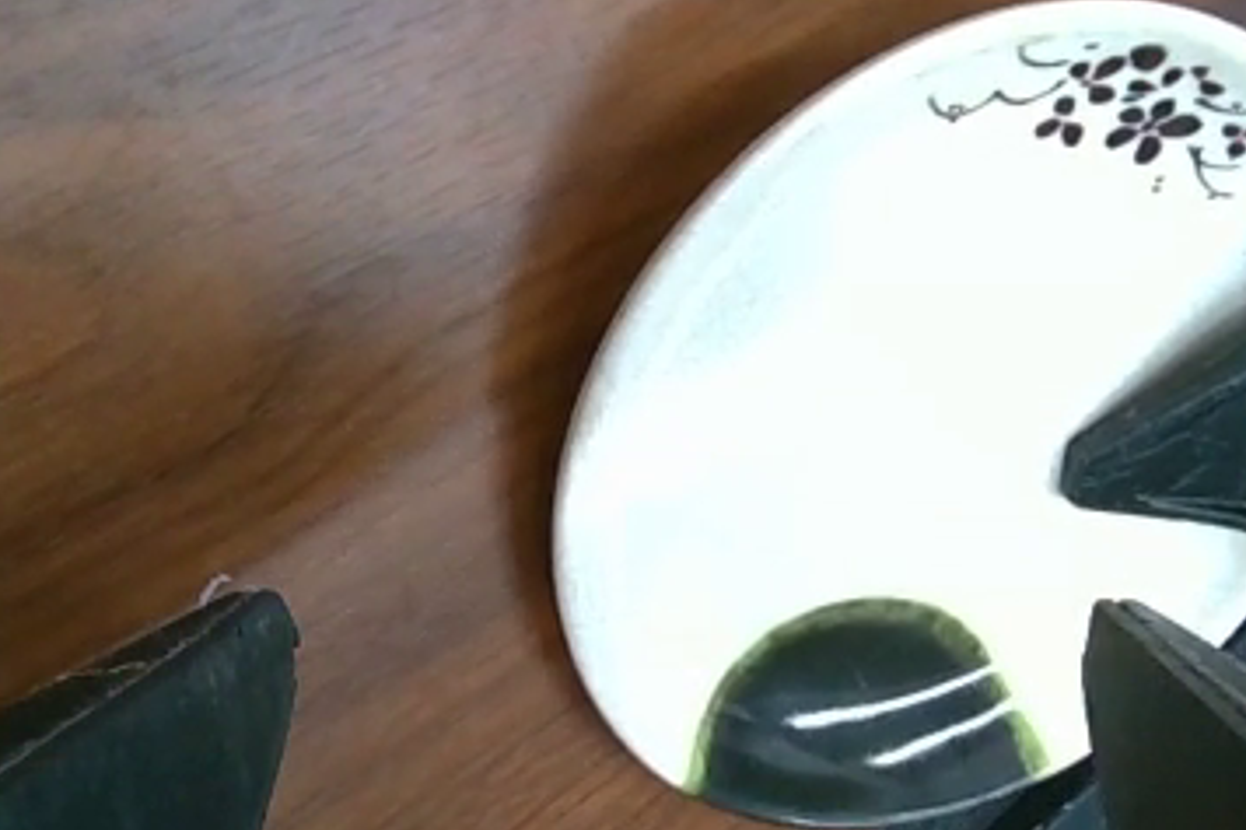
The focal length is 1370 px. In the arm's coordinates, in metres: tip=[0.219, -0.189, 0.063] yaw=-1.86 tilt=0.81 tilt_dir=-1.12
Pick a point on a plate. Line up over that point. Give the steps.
Plate: at (827, 579)
Where the gripper would land: (448, 471)
Gap right in the image ≈ 0.065 m
Gap up in the image ≈ -0.034 m
Image right, in the arm's axes = (cos(yaw), sin(yaw)) = (cos(-1.86), sin(-1.86)) = (-0.285, -0.958)
Image up, in the arm's axes = (-sin(yaw), cos(yaw)) = (0.958, -0.285)
Move = gap right * image right + gap up * image up = 0.065 * (-0.285, -0.958) + (-0.034) * (0.958, -0.285) = (-0.051, -0.053) m
Goal = tip + move = (0.219, -0.189) + (-0.051, -0.053) = (0.168, -0.242) m
Length of the move = sqrt((-0.051)^2 + (-0.053)^2) = 0.074 m
Lined up already (within 0.02 m)? 0.074 >= 0.02, so no
